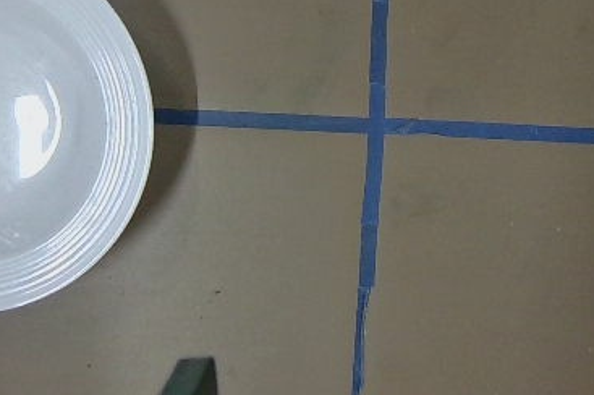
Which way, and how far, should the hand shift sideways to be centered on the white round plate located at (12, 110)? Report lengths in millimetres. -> left 242
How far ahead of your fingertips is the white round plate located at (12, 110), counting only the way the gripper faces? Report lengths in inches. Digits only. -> 11.9
